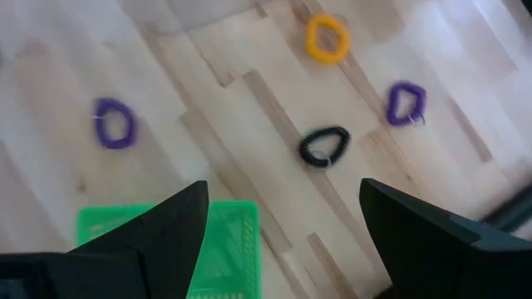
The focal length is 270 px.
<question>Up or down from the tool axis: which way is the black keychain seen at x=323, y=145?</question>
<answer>down</answer>
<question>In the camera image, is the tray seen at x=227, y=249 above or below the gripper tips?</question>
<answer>below</answer>
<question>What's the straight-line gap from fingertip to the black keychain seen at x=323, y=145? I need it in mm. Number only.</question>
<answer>195</answer>
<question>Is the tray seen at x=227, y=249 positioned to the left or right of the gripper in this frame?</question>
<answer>left</answer>
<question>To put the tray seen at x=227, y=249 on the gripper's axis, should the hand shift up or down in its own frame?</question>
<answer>down</answer>
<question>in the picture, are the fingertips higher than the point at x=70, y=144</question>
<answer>no</answer>
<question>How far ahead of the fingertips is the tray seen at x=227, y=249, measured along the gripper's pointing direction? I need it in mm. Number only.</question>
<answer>131</answer>
